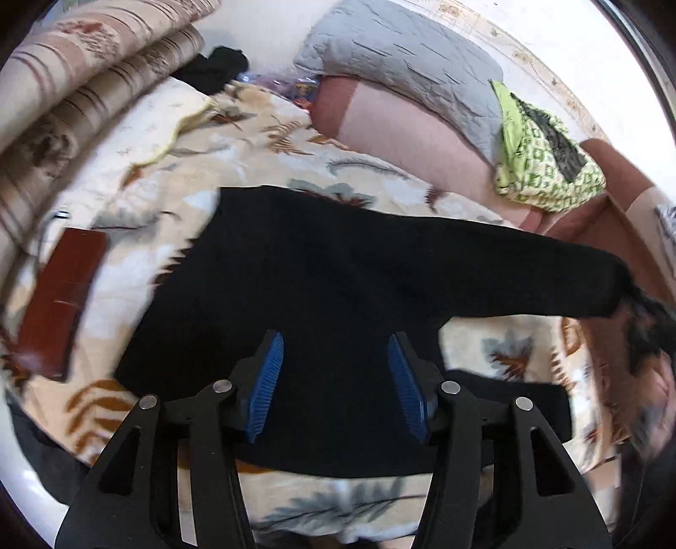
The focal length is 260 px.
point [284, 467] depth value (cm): 16.1
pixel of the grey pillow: [405, 64]
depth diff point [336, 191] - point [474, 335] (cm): 7.8
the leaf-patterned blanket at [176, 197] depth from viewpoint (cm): 22.3
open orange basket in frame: no
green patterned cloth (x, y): [544, 169]
